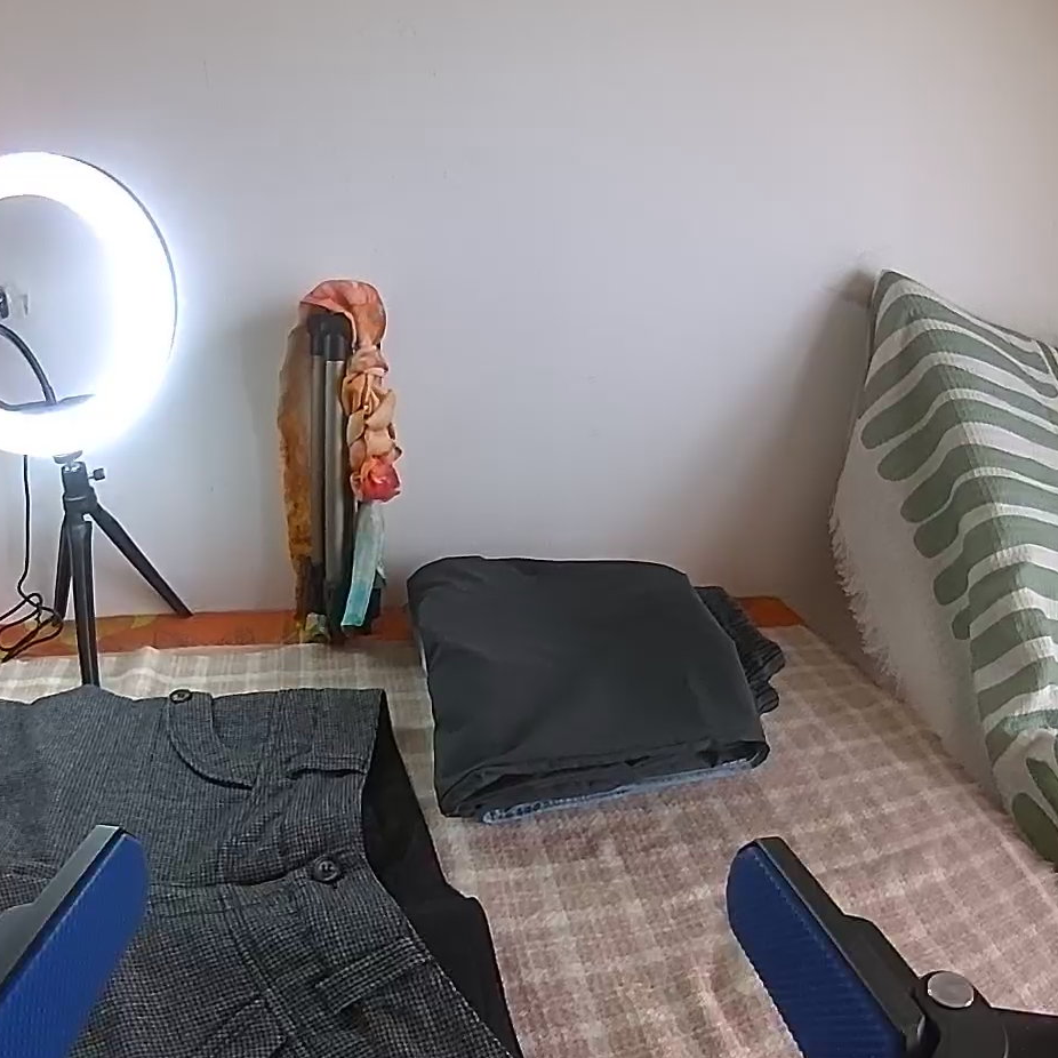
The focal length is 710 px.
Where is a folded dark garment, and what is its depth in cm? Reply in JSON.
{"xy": [575, 682], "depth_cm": 49.7}
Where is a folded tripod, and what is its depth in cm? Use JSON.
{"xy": [326, 477], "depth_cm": 57.8}
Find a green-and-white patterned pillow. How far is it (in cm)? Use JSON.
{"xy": [1009, 522], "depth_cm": 50.2}
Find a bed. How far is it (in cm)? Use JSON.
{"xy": [655, 934], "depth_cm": 37.4}
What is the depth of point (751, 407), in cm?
68.1
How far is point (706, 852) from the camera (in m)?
0.43
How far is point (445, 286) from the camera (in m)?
0.58
